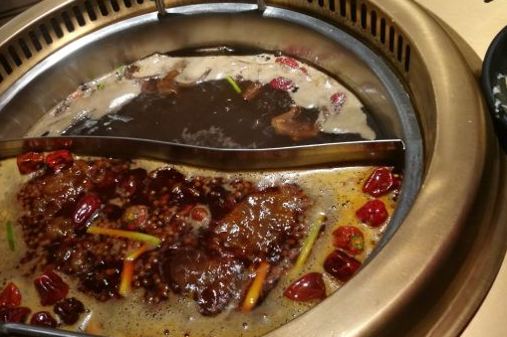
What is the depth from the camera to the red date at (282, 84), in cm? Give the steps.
Opposite edges: (270, 80), (296, 88)
Actual span across the line of sight ≈ 2.5 cm
Span in the image = √((296 − 270)² + (88 − 80)²) = 27 px
Focal length ≈ 540 px
Distance = focal length × actual span / span in the image = 540 × 2.5 / 27 = 50.0 cm
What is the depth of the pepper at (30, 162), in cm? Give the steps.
Opposite edges: (16, 163), (44, 163)
Actual span across the line of sight ≈ 2.5 cm
Span in the image = 44 − 16 = 28 px
Distance = focal length × actual span / span in the image = 540 × 2.5 / 28 = 48.2 cm
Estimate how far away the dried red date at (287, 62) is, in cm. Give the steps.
Opposite edges: (276, 57), (299, 65)
Actual span across the line of sight ≈ 2.4 cm
Span in the image = √((299 − 276)² + (65 − 57)²) = 24 px
Distance = focal length × actual span / span in the image = 540 × 2.4 / 24 = 54.0 cm
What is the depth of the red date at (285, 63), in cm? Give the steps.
Opposite edges: (276, 58), (299, 65)
Actual span across the line of sight ≈ 2.4 cm
Span in the image = √((299 − 276)² + (65 − 58)²) = 24 px
Distance = focal length × actual span / span in the image = 540 × 2.4 / 24 = 54.0 cm
